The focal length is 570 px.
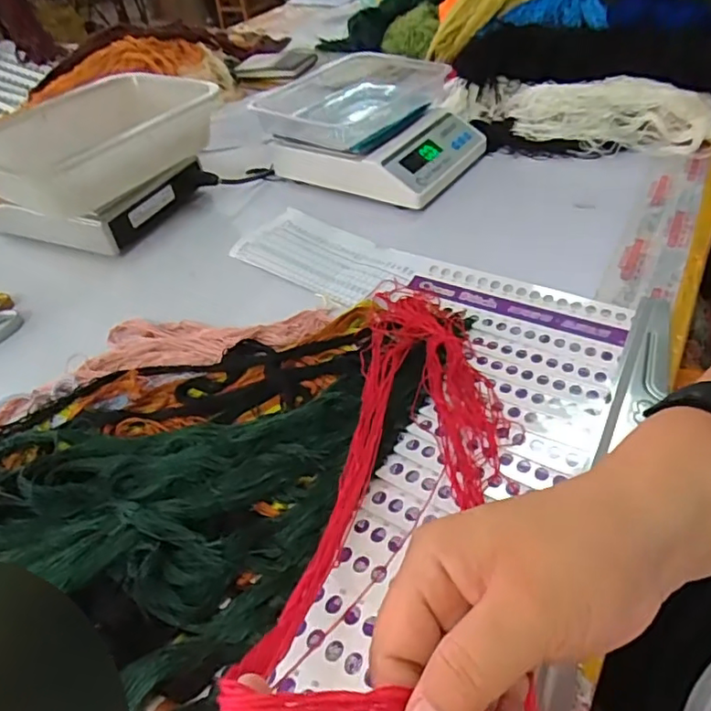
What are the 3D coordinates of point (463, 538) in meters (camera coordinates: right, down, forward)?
(0.039, 0.065, 0.205)

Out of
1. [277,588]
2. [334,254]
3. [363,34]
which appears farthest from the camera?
[363,34]

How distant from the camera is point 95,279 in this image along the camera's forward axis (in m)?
0.687

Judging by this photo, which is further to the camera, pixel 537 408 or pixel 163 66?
pixel 163 66

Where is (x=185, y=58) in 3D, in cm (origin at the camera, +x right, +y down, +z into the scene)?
(-32.7, -57.5, 108.8)

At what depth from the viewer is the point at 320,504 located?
1.316 feet

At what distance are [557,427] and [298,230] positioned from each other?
0.402 meters

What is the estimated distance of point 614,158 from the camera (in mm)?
766

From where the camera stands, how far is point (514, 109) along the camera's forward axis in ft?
2.763

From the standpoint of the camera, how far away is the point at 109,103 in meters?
0.774

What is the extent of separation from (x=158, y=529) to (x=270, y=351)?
0.606ft

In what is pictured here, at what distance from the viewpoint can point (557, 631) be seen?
0.578ft

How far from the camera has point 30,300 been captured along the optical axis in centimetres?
66.8

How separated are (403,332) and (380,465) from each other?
0.133 meters

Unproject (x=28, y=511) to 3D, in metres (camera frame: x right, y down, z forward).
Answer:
(-0.224, 0.106, 0.405)

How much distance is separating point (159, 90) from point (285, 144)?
0.207 metres

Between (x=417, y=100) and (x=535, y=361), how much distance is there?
18.58 inches

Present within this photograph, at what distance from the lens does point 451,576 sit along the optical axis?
0.202 m

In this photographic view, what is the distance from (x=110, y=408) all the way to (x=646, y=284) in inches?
20.31

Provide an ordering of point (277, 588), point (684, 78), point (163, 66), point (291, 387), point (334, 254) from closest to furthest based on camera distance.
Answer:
point (277, 588), point (291, 387), point (334, 254), point (684, 78), point (163, 66)

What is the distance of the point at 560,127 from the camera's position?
0.788 m

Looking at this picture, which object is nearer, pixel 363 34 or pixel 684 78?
pixel 684 78

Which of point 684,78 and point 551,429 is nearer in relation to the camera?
point 551,429
